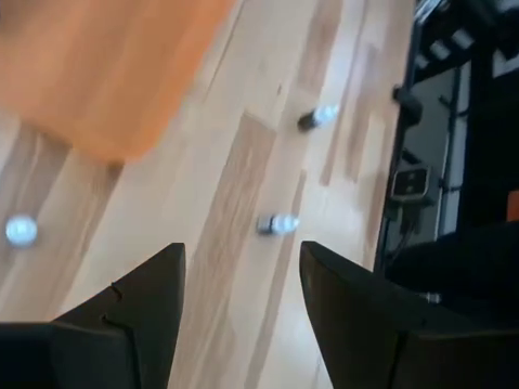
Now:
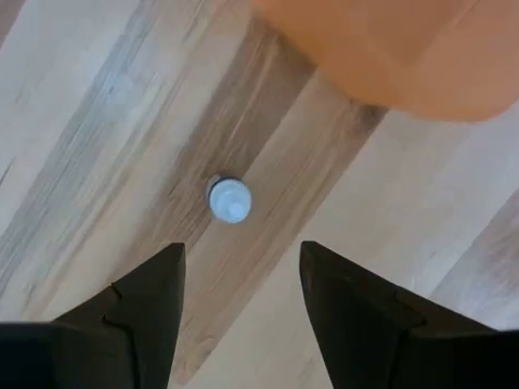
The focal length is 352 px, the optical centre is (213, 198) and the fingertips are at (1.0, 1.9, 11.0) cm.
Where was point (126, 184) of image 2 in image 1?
out of view
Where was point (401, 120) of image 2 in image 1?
[133, 172]
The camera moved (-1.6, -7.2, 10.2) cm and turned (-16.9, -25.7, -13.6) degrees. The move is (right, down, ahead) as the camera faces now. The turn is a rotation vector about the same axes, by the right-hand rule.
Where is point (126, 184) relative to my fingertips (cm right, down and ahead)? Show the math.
Same point in image 1: out of view, so can't triangulate
Depth by eye ~ 18.4 cm
Right of the camera = (x - centre x) * depth / focal length = (126 - 213) * 18.4 / 352 = -4.5 cm
Down from the camera = (y - centre y) * depth / focal length = (184 - 198) * 18.4 / 352 = -0.7 cm
Offset = (right, down, depth) - fingertips = (-4.5, -0.7, 18.4) - (1.0, 1.9, 11.0) = (-5.5, -2.6, 7.4) cm
Between the fingers? no
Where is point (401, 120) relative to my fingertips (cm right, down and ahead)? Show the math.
Same point in image 1: (133, 172)
Lens distortion: small
Corrected for the turn = (133, 172) rotated by (16.9, 25.7, 13.6) degrees = (316, 61)
Parallax in x = 316 - 401 = -85 px
Pixels from centre = 316 - 213 = 103 px
Depth = (focal length * move right - pixels from centre * move ahead) / parallax = (352 * (-1.6) - 103 * 10.2) / (-85) = (-563.2 - 1050.6) / (-85) = -1613.8 / (-85) = 19.0 cm
Right of the camera = (x - centre x) * depth / focal length = (401 - 213) * 19.0 / 352 = 10.1 cm
Down from the camera = (y - centre y) * depth / focal length = (120 - 198) * 19.0 / 352 = -4.2 cm
Offset = (right, down, depth) - fingertips = (10.1, -4.2, 19.0) - (1.0, 1.9, 11.0) = (9.1, -6.1, 8.0) cm
Between the fingers? no
